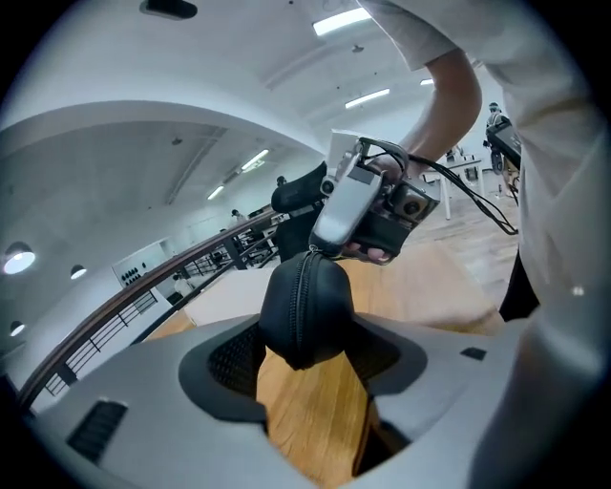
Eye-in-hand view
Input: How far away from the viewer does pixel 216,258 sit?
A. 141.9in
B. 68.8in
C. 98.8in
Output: A
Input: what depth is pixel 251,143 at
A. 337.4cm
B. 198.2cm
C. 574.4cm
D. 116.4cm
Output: A
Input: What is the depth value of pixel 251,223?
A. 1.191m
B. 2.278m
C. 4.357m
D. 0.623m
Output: A
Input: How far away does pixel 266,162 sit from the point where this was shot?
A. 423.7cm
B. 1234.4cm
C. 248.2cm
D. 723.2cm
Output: A
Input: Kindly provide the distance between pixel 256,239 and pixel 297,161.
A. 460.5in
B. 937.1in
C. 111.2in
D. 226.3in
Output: C
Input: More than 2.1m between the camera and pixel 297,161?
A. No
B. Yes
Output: B
